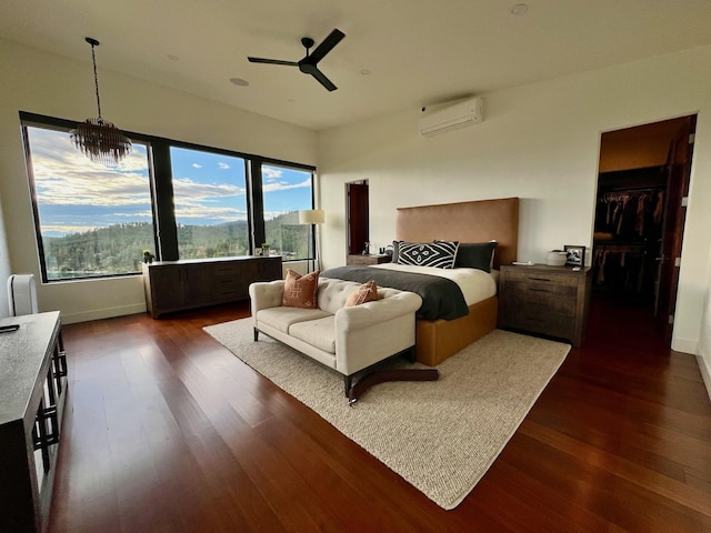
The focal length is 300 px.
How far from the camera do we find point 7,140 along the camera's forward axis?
3.29 m

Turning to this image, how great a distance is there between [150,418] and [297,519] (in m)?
1.29

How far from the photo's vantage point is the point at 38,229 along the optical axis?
11.8 feet

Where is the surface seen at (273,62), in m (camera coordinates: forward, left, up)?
(2.88, 0.79, 1.98)

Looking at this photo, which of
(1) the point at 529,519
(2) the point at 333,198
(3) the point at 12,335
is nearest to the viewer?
(1) the point at 529,519

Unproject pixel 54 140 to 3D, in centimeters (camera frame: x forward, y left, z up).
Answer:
(366, 370, 155)

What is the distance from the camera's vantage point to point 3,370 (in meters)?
1.25

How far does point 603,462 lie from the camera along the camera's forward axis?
1.52 meters

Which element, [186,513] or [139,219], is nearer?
[186,513]

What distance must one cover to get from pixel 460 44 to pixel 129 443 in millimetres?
4201

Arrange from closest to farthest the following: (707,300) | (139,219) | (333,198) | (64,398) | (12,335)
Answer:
(12,335) → (64,398) → (707,300) → (139,219) → (333,198)

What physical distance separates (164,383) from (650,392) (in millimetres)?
3667

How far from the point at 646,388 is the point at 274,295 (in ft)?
10.5

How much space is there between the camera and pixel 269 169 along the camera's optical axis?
5594 millimetres

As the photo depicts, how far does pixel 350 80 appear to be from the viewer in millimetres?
3826

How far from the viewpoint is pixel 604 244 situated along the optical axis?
5.10 meters

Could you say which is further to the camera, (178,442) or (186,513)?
(178,442)

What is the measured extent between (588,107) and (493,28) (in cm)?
153

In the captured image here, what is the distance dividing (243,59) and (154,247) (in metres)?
2.90

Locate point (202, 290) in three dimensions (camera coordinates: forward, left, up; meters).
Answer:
(4.45, 2.29, -0.36)

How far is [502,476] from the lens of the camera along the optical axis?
1445 millimetres

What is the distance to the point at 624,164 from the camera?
4.94m
